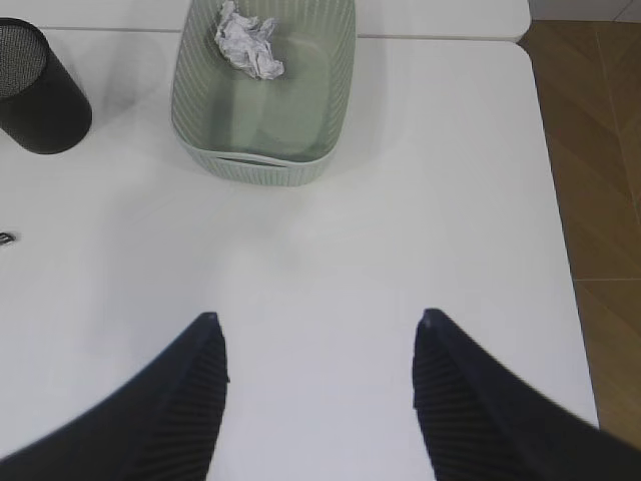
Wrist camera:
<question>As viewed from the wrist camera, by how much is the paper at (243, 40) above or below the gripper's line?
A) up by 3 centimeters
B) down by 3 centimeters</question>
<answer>A</answer>
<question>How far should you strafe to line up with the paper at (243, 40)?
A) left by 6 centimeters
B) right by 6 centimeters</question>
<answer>A</answer>
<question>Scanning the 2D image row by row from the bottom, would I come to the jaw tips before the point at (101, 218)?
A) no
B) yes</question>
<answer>B</answer>
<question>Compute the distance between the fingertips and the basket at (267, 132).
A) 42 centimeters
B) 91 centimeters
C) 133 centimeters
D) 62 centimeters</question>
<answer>A</answer>
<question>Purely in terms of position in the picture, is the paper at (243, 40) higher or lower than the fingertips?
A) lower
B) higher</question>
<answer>B</answer>
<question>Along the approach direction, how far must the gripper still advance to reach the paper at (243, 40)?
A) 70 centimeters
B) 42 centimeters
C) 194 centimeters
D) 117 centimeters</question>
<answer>B</answer>
